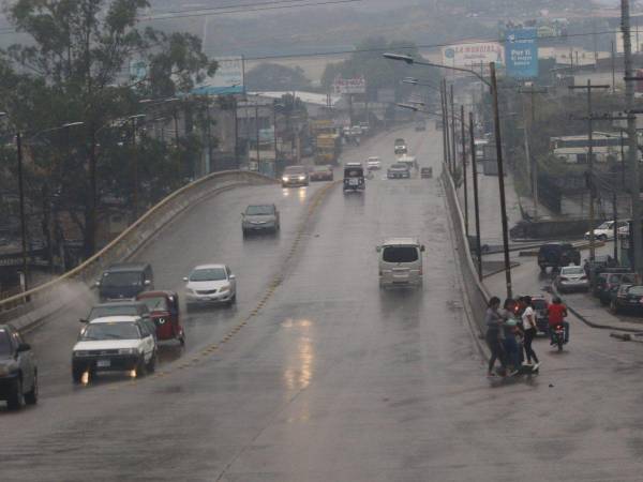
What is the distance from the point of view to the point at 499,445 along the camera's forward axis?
1709cm

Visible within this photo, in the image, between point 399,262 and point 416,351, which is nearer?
point 416,351

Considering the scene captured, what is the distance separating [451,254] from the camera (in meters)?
60.0

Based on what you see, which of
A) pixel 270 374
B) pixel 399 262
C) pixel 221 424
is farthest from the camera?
pixel 399 262

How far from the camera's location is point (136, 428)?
19.9 m

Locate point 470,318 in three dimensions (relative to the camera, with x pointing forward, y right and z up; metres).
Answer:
(43.03, 4.75, -2.47)

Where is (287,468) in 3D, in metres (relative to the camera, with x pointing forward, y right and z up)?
(15.81, -0.39, -2.66)

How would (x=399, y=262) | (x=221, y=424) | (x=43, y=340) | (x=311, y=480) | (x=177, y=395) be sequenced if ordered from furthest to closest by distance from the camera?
(x=399, y=262)
(x=43, y=340)
(x=177, y=395)
(x=221, y=424)
(x=311, y=480)

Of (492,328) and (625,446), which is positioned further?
(492,328)

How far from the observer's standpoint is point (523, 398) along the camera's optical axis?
22.6 meters

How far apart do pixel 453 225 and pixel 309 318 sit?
26.5 m

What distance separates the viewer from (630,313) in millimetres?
50344

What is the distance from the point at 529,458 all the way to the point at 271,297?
33.8 m

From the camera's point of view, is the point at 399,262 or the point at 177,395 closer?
the point at 177,395

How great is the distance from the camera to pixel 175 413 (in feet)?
71.7

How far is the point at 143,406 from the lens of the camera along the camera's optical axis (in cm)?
2316

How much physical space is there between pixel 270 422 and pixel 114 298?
2800 cm

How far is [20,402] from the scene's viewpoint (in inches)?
933

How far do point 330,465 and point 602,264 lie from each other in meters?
53.0

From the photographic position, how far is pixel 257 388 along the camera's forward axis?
26.8m

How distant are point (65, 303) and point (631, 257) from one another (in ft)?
97.4

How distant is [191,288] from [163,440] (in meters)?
29.2

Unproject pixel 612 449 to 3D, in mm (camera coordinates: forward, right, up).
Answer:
(16328, 3504, -2510)
